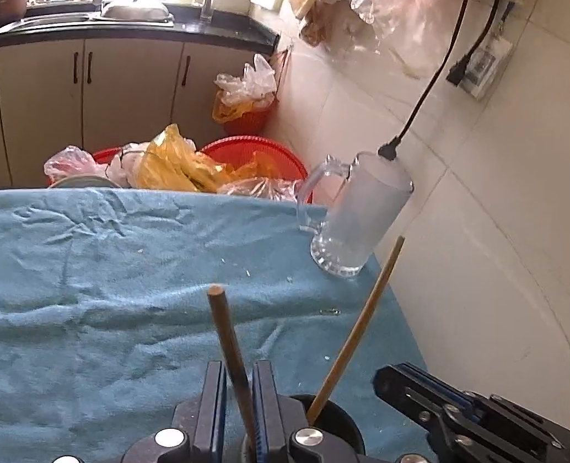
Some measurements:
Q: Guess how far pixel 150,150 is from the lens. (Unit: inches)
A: 27.3
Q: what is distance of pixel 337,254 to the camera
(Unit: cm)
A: 43.8
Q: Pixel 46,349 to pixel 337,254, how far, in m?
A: 0.354
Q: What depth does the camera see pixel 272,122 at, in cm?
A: 119.2
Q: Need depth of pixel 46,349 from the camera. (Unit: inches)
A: 9.3
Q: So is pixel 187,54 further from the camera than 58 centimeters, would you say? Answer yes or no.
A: yes
